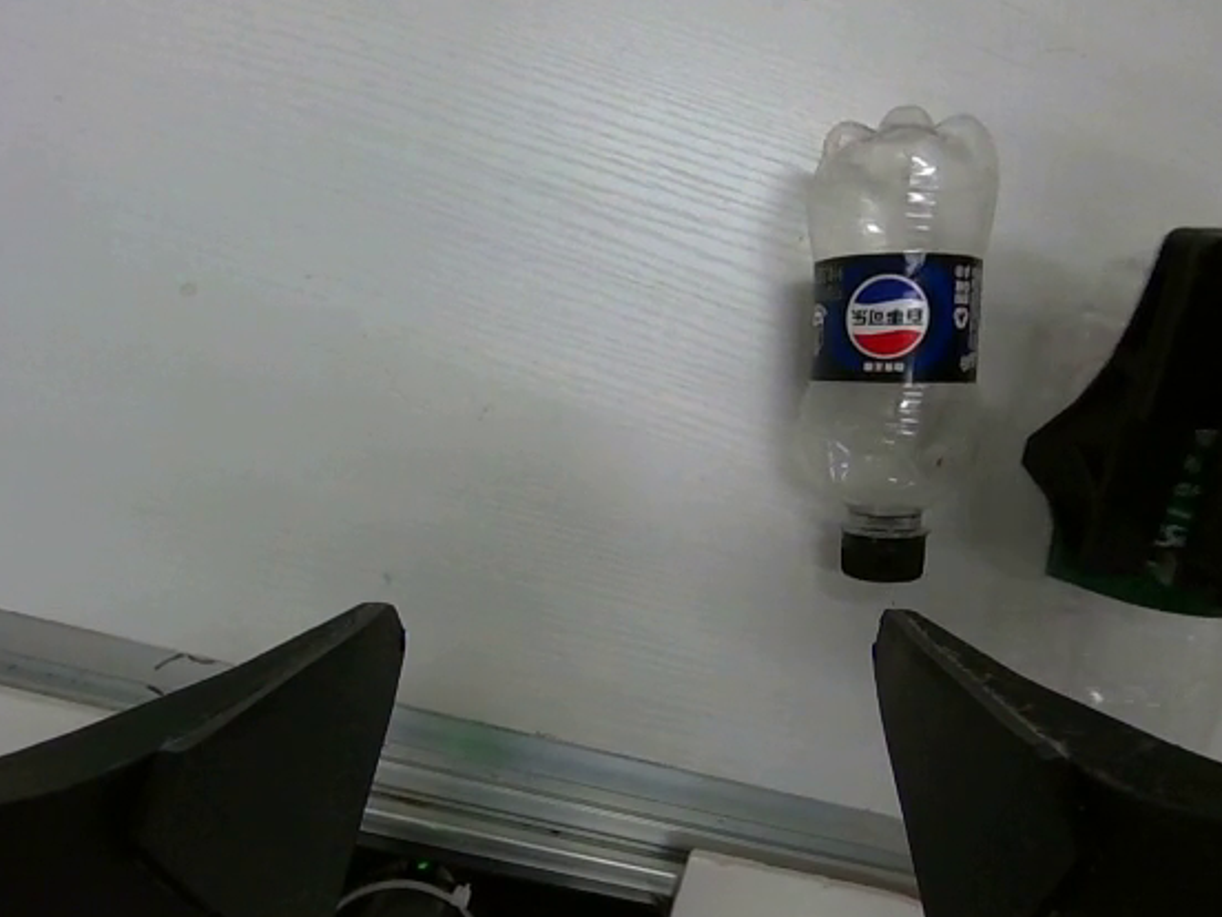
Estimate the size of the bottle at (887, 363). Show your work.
Actual size: about 17.1 cm
Edges: (868, 578), (910, 106)
Size in the image = sqrt((910 - 868)^2 + (578 - 106)^2) = 474 px
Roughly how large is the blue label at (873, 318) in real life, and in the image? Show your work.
Actual size: about 5.2 cm
Edges: (815, 318), (977, 318)
Size in the image = 977 - 815 = 162 px
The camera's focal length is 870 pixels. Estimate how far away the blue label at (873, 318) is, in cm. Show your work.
Depth = focal length * actual size / size in the image = 870 * 5.2 / 162 = 27.9 cm
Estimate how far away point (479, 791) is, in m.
0.338
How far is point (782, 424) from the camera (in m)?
0.330
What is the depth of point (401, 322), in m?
0.309
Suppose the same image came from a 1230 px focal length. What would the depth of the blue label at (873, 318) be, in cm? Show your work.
Depth = focal length * actual size / size in the image = 1230 * 5.2 / 162 = 39.5 cm
